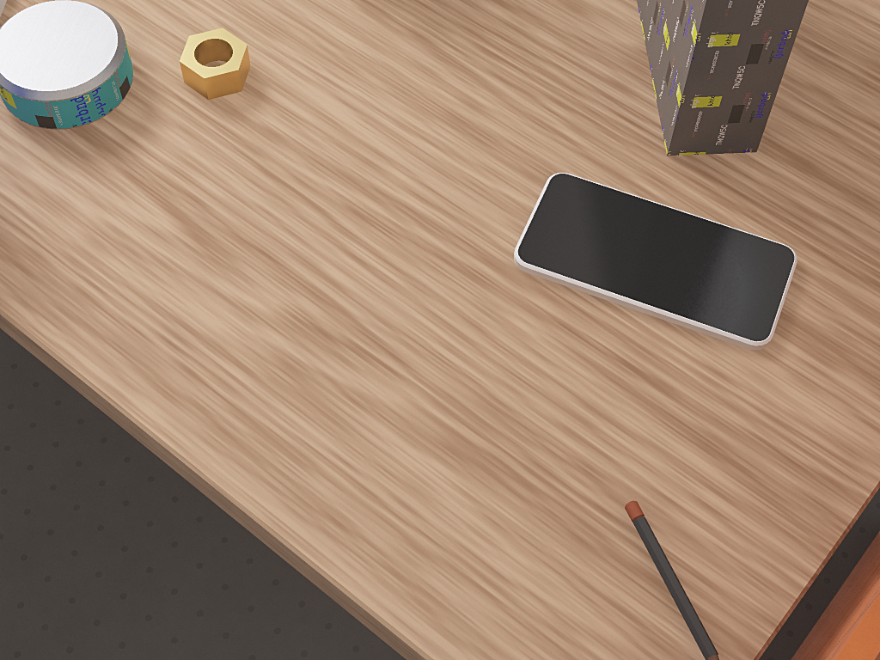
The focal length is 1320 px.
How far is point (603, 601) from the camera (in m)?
0.68
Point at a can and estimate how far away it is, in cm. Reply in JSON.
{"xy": [64, 64], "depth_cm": 81.5}
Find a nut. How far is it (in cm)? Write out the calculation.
Position in the image: (211, 51)
Endpoints: (182, 72), (249, 55)
Size in pixels = √((249 - 182)² + (72 - 55)²) = 69 px
True size ≈ 4.4 cm
Distance = focal length × true size / size in pixels = 1320 × 4.4 / 69 = 84.2 cm
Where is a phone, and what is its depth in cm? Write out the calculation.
Position in the image: (657, 260)
Endpoints: (529, 218), (783, 302)
Size in pixels = √((783 - 529)² + (302 - 218)²) = 268 px
True size ≈ 15.6 cm
Distance = focal length × true size / size in pixels = 1320 × 15.6 / 268 = 76.8 cm
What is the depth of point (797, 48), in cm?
87.9
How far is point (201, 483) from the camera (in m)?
0.72
